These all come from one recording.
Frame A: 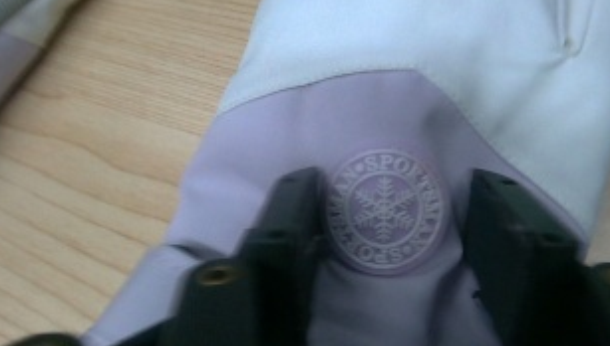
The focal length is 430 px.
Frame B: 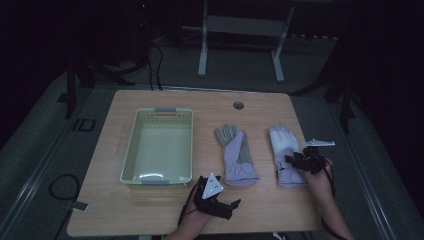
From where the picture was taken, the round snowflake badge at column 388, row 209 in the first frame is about 9 cm away.
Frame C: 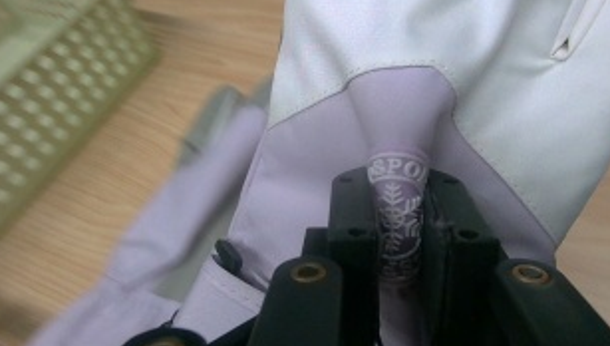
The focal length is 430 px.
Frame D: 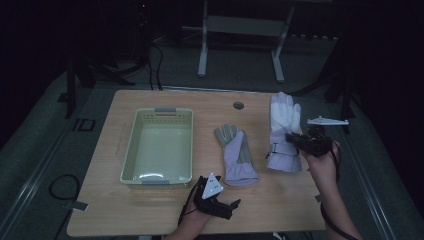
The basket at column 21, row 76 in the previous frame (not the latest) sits 32 cm from the camera.
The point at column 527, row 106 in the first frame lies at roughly 11 cm from the camera.
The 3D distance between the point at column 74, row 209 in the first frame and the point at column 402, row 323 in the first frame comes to 11 cm.
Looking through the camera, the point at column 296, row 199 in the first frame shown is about 9 cm away.
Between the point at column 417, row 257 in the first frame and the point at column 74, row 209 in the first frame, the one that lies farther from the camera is the point at column 74, row 209 in the first frame.
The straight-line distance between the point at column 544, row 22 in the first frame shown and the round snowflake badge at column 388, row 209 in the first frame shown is 7 cm.
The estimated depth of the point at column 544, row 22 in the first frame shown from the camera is 12 cm.
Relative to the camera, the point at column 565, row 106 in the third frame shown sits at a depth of 11 cm.
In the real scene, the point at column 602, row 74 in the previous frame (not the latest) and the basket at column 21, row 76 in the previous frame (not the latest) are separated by 34 cm, point to point.
